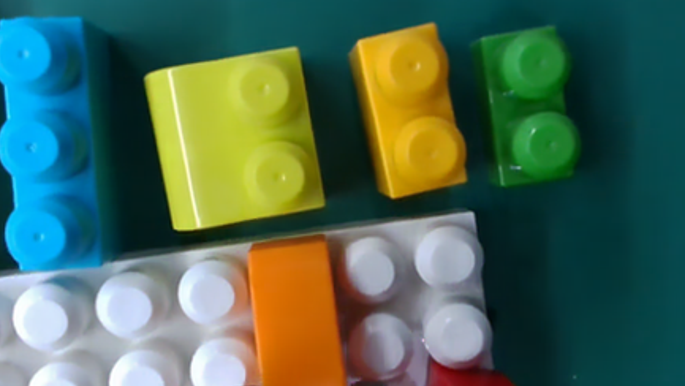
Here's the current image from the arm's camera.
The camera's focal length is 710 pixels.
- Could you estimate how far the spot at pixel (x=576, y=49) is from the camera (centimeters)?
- 32.3 cm
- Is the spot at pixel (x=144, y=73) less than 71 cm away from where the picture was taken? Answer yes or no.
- Yes
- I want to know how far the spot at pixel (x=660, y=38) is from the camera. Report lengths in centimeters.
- 32.6 cm
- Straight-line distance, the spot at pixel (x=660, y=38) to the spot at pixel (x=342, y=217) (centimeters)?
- 16.2 cm
